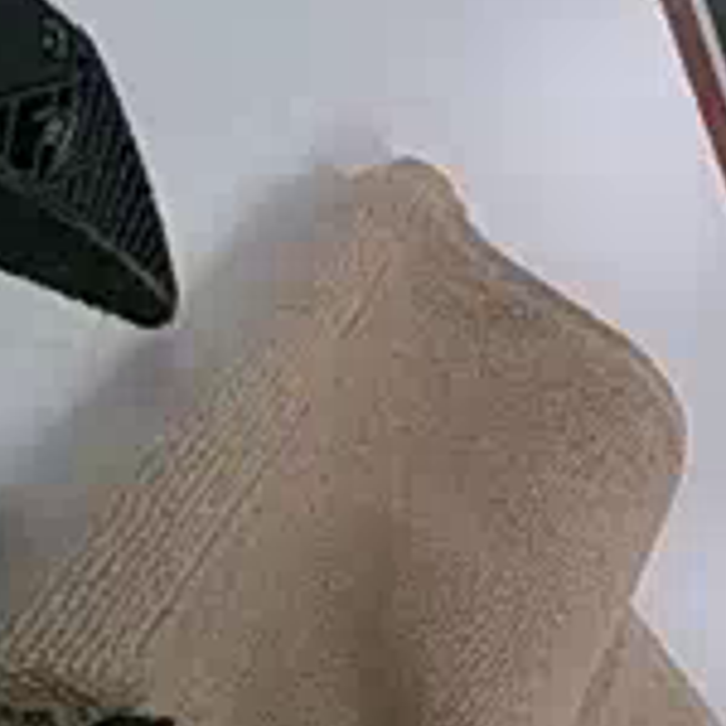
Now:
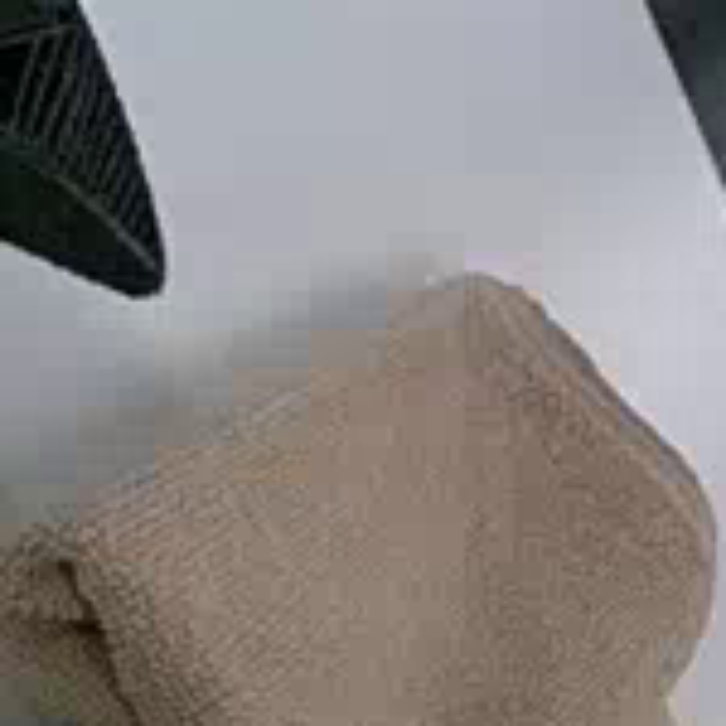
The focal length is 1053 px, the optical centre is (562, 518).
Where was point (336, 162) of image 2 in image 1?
out of view
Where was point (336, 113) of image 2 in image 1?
out of view
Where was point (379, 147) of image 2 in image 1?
out of view
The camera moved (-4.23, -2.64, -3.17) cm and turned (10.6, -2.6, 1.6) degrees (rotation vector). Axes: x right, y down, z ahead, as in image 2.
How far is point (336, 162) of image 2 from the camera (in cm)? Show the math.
In image 1: out of view, so can't triangulate
Estimated depth: about 29.9 cm
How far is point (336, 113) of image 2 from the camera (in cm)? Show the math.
In image 1: out of view, so can't triangulate
Estimated depth: about 30.2 cm
